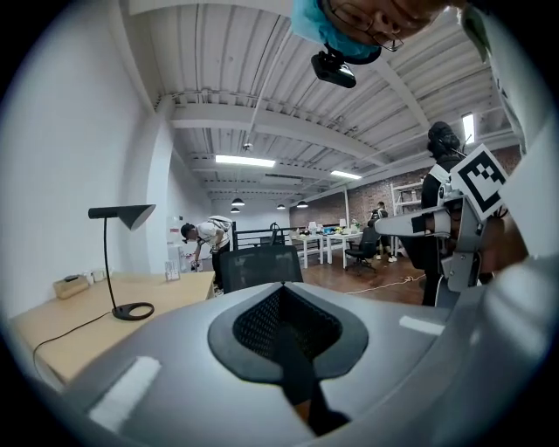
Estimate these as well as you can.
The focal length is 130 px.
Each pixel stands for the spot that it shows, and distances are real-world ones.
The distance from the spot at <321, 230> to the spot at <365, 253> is 5ft.
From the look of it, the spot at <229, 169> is 11ft from the camera.
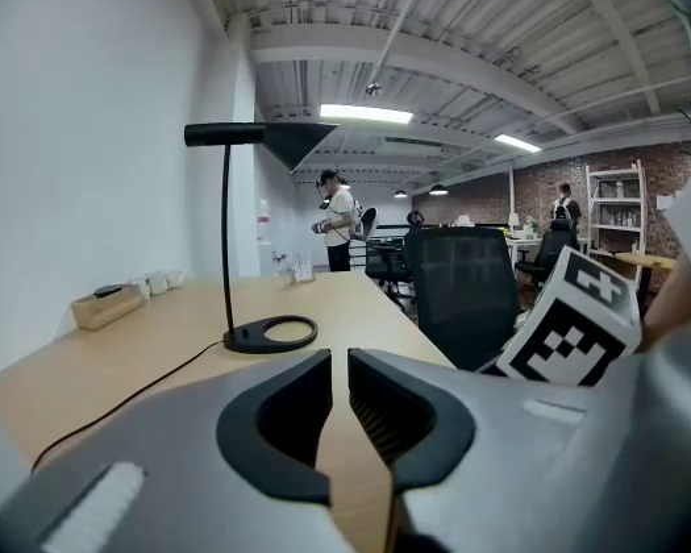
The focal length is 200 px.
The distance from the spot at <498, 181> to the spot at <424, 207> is 7ft.
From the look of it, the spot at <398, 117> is 7ft from the camera.
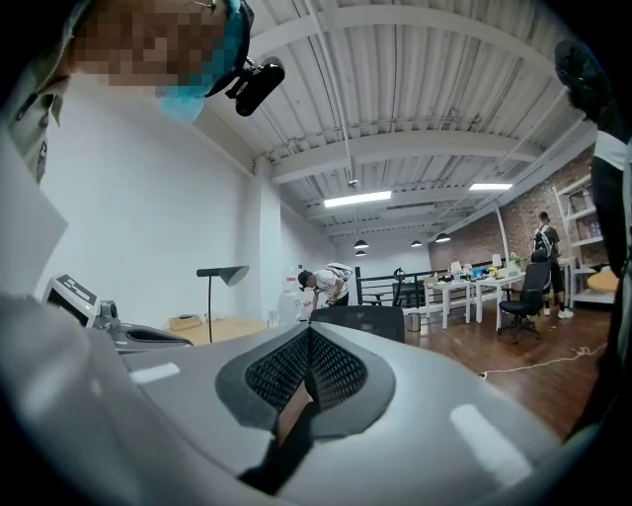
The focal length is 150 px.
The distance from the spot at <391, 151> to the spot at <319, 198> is 7ft.
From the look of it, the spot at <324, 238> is 16ft from the camera.
